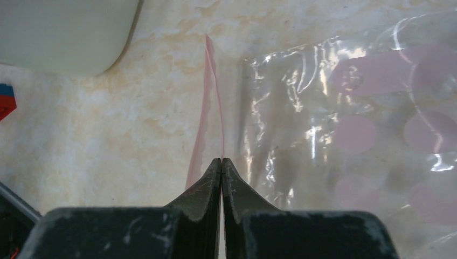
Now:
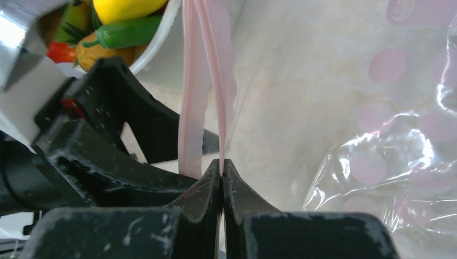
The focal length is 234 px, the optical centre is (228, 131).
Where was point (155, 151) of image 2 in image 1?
moved
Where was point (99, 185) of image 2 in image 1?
moved
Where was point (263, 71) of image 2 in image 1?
[191, 44]
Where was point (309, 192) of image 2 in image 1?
hidden
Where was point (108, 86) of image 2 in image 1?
moved
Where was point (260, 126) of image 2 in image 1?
[187, 128]
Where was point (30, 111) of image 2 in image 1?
moved
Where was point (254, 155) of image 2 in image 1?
[180, 170]
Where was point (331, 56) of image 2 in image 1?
[286, 25]
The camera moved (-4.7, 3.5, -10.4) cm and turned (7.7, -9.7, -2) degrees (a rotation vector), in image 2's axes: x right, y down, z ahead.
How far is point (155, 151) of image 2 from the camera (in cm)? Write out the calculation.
In image 1: it moved, so can't triangulate
Depth ≈ 20.4 cm
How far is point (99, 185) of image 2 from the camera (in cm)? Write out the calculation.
In image 1: it moved, so can't triangulate
Depth ≈ 12.1 cm
